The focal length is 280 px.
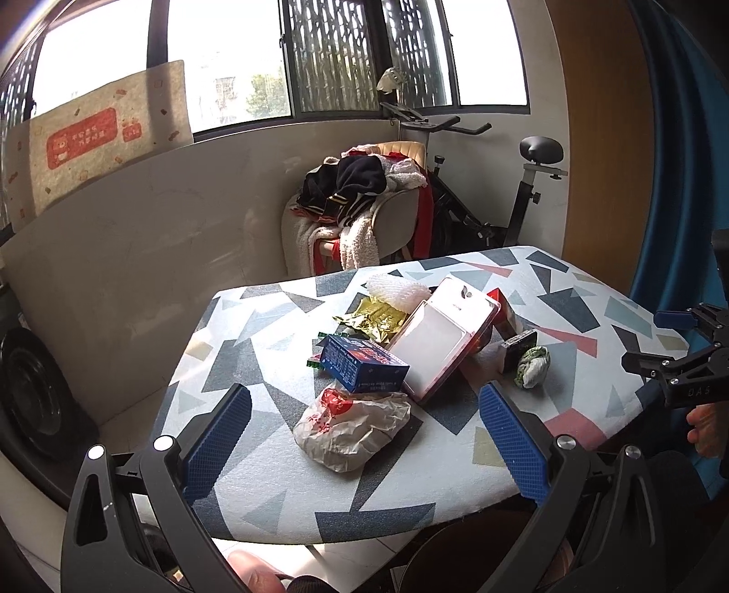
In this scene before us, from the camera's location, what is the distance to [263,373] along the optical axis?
1.370 feet

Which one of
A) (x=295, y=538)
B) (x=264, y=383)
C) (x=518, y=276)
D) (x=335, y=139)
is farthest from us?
(x=335, y=139)

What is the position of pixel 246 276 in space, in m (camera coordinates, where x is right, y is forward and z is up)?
(-0.563, 1.280, 0.131)

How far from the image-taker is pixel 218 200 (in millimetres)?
1060

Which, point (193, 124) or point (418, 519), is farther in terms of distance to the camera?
point (193, 124)

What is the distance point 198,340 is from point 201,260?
75.4cm

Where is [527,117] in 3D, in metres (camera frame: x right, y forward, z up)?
(0.835, 1.001, 0.940)

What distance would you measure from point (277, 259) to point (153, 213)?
66.8cm

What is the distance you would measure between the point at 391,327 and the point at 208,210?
1.028m

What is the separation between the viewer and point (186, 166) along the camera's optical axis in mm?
898

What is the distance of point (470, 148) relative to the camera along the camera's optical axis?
4.360 feet

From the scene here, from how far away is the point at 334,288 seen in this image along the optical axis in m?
0.641

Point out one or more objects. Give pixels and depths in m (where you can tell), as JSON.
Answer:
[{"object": "gold wrapper", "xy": [377, 314], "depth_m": 0.483}, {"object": "exercise bike", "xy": [523, 200], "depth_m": 1.030}, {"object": "patterned table", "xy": [255, 346], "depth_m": 0.482}, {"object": "clear blister pack", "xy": [444, 339]}, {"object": "crumpled paper bag", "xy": [354, 431], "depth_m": 0.277}, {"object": "white-green wad", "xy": [531, 364], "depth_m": 0.313}]

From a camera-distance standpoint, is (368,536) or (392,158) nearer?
(368,536)

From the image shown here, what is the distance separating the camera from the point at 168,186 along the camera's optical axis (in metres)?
0.878

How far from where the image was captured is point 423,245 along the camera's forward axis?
1.233 m

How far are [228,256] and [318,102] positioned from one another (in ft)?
3.439

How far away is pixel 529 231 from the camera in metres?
1.268
